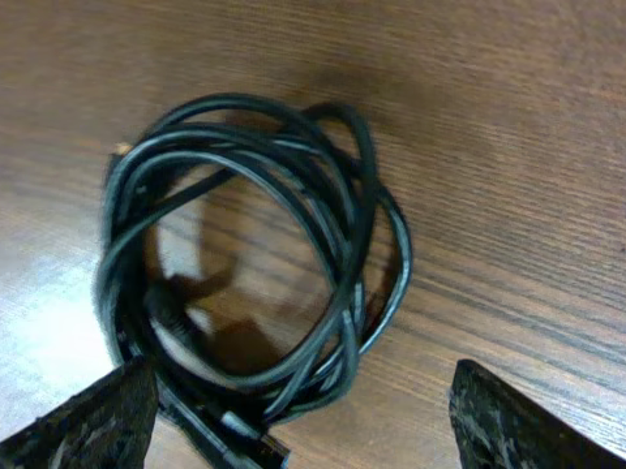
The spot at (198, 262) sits 20.0 cm from the camera.
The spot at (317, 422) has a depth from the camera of 19.1 cm.
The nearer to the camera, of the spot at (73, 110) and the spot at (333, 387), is the spot at (333, 387).
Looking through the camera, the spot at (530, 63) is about 14.9 cm away.
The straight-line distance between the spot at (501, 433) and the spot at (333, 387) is 9.4 cm.
